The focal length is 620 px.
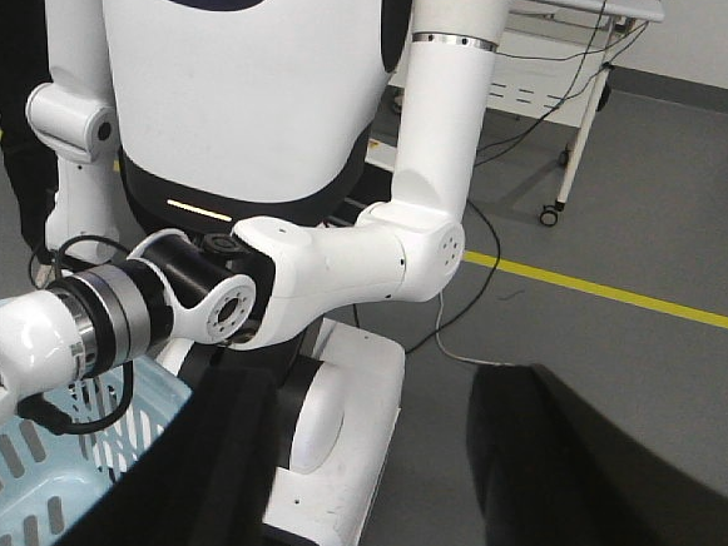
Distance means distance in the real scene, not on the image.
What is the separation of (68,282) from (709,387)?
1.716 meters

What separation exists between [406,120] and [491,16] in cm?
12.0

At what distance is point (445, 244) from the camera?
589 millimetres

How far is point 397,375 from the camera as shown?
1223 millimetres

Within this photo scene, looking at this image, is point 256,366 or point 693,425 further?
point 693,425

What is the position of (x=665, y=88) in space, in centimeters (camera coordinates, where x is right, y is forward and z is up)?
(153.0, 308.1, 93.8)

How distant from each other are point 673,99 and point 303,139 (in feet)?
10.090

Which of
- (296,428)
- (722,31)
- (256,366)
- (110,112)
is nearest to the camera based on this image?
(110,112)

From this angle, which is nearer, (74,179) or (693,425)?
(74,179)

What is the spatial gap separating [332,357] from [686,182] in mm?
1934

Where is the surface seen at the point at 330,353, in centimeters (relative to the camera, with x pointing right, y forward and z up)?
(-6.5, 120.9, -15.7)

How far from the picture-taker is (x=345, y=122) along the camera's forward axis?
2.068 feet

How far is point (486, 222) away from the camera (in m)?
2.149

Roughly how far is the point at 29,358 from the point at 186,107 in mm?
346

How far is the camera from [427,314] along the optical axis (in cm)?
176.3

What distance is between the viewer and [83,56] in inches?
28.42

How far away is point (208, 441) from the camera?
96mm

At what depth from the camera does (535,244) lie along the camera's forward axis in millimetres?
2069

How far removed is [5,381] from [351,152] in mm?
449

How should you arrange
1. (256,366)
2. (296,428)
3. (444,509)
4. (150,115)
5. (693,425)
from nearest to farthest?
(150,115) < (256,366) < (296,428) < (444,509) < (693,425)

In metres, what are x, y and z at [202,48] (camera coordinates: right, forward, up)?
(-0.146, 0.555, 0.204)

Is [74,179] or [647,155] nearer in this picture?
[74,179]

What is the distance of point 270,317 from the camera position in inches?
17.83
